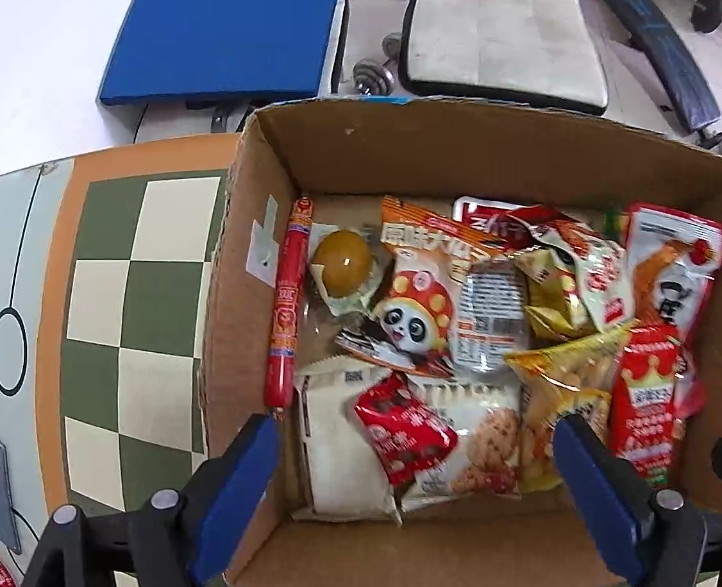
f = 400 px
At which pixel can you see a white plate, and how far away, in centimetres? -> I don't see any white plate in this image.
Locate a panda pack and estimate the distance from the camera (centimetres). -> <411, 309>, 23.3 centimeters
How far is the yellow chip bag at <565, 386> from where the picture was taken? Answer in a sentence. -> Looking through the camera, the yellow chip bag at <565, 386> is about 19.9 centimeters away.
